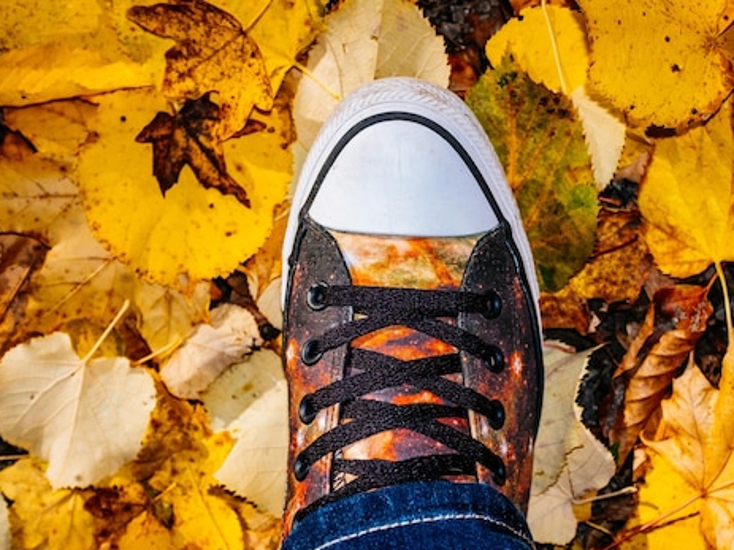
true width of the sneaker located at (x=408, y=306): 10.3 centimetres.
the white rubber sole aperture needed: 10.3 centimetres.
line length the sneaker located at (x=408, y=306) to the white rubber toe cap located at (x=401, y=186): 5.3 centimetres.
